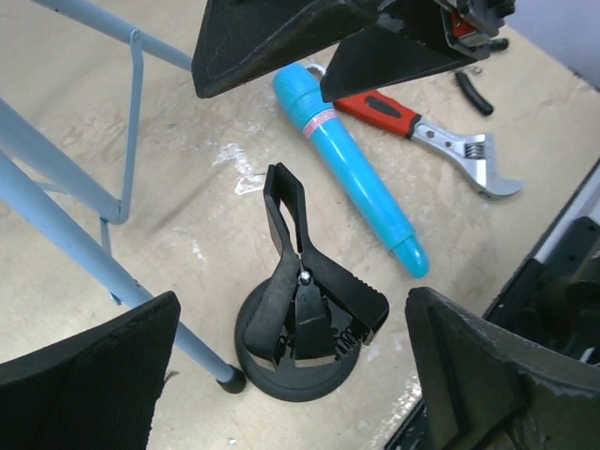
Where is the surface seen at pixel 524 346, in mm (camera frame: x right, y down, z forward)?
(50, 27, 87)

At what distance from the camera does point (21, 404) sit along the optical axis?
0.068 m

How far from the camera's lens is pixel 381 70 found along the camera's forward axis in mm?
203

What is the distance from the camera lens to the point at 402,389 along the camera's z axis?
1.122 ft

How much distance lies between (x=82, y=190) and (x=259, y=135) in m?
0.178

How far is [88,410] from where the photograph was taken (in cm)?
8.8

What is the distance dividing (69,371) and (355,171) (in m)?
0.310

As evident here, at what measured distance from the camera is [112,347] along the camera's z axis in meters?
0.098

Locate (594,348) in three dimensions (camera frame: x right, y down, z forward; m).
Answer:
(0.205, 0.086, 0.267)

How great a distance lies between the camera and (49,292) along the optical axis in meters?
0.357

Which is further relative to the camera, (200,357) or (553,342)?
(553,342)

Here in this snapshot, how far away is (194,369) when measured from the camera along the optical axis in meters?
0.342

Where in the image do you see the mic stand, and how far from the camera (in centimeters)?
(301,330), 14.0 centimeters

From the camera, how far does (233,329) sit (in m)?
0.352

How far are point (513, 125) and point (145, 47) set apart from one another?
0.364 meters

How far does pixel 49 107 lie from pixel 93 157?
7.4 centimetres

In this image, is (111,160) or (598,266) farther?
(111,160)

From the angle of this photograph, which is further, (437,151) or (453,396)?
(437,151)
